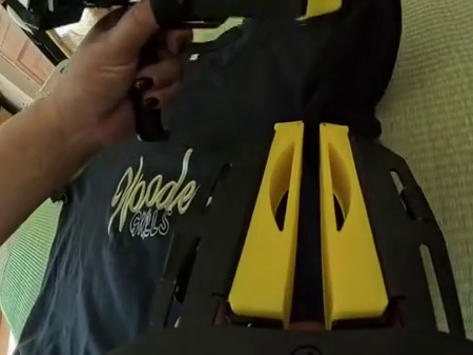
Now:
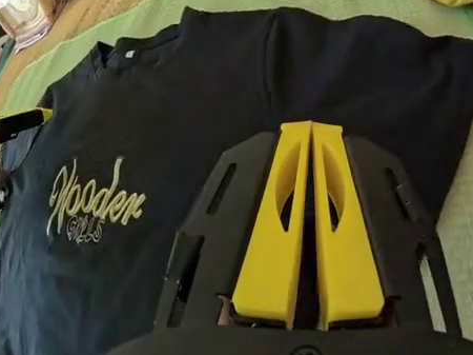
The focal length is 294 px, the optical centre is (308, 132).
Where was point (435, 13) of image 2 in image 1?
out of view
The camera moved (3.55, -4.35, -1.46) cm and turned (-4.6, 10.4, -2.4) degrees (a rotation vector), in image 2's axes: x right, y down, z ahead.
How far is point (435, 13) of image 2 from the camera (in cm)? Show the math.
In image 1: out of view, so can't triangulate
Estimated depth ≈ 26.9 cm
